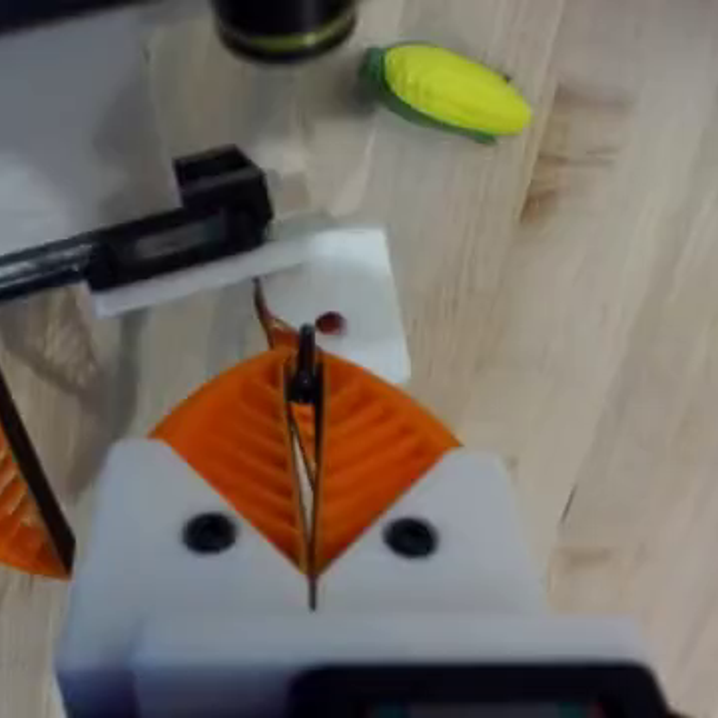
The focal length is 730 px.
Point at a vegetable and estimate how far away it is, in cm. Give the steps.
Pixel: (451, 90)
Edges: (362, 65), (530, 115)
Size in the image = sqrt((530 - 362)^2 + (115 - 65)^2) = 175 px
Actual size: about 8.8 cm
Distance = focal length * actual size / size in the image = 730 * 8.8 / 175 = 36.7 cm
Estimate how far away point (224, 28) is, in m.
0.09
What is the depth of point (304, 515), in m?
0.16
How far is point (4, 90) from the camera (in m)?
0.11
